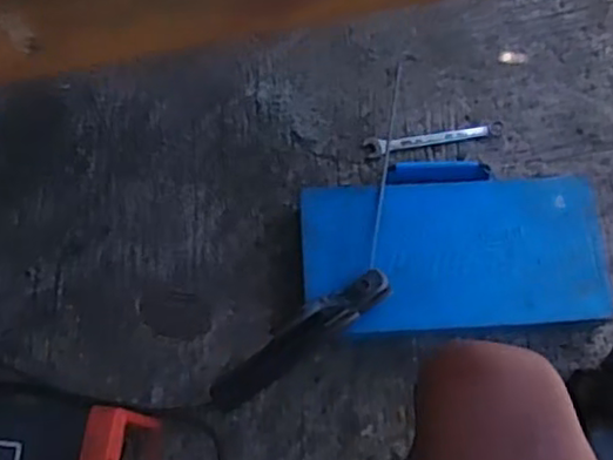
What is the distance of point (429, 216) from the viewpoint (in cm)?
78.8

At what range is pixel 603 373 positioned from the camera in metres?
0.729

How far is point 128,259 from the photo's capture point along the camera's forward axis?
0.820m

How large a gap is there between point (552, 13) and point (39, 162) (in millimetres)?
613

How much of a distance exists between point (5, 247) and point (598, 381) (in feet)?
2.024

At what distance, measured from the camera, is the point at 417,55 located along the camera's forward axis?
2.915 feet

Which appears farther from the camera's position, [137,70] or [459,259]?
[137,70]

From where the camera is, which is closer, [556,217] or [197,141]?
[556,217]

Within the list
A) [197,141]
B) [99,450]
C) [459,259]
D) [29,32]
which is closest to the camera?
[29,32]

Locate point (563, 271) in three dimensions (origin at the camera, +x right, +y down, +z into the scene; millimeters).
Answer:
(254, 41, 761)

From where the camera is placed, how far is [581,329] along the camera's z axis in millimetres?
788

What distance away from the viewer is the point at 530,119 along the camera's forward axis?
2.807ft

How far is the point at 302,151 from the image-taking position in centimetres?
84.8

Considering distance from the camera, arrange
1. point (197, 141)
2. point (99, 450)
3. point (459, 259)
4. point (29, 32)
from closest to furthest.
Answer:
point (29, 32) < point (99, 450) < point (459, 259) < point (197, 141)

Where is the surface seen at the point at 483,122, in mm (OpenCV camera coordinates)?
(197, -120, 854)

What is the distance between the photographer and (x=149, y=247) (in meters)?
0.825

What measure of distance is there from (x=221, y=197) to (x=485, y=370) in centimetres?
40.2

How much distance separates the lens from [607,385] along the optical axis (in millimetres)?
718

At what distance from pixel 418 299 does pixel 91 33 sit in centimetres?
55.4

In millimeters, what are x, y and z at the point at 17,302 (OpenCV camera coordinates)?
(-298, 74, 797)

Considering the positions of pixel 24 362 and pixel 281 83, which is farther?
pixel 281 83

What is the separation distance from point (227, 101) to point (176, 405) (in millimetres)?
339

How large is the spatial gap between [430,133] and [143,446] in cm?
44.6
